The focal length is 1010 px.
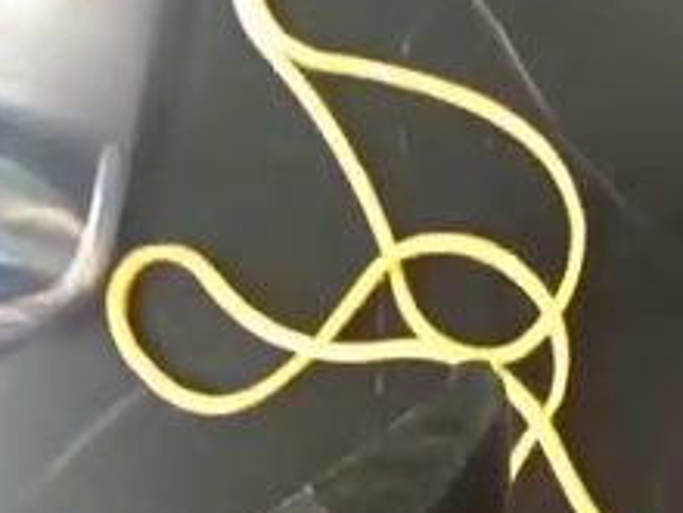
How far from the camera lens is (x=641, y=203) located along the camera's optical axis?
5.84 inches

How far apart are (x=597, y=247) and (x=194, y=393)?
77mm

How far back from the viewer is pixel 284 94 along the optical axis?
171 mm

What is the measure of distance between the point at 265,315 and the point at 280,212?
0.71 inches

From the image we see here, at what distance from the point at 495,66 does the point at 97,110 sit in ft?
0.23

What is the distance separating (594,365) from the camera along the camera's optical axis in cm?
15.5

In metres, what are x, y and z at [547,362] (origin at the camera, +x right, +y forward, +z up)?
(0.033, 0.159, -0.017)

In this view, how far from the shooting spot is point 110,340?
7.58 inches

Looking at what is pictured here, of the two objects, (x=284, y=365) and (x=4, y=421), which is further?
(x=4, y=421)

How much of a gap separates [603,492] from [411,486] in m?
0.09

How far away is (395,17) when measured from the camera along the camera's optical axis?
0.527 feet

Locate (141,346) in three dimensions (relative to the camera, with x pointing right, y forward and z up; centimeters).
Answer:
(-3.4, 19.1, -1.6)

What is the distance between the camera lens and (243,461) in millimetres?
186

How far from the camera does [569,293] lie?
0.15 meters

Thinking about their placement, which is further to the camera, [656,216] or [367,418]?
[367,418]

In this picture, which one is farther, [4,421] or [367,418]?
[4,421]

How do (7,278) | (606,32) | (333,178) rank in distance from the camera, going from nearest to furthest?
1. (606,32)
2. (333,178)
3. (7,278)

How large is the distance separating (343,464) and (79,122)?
0.07 m

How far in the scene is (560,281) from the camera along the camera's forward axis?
156 millimetres

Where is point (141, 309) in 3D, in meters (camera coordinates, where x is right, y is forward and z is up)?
(-0.033, 0.189, -0.009)

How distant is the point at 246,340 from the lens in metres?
0.18

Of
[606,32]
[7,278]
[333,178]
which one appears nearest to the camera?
[606,32]

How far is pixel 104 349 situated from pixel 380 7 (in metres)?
0.08
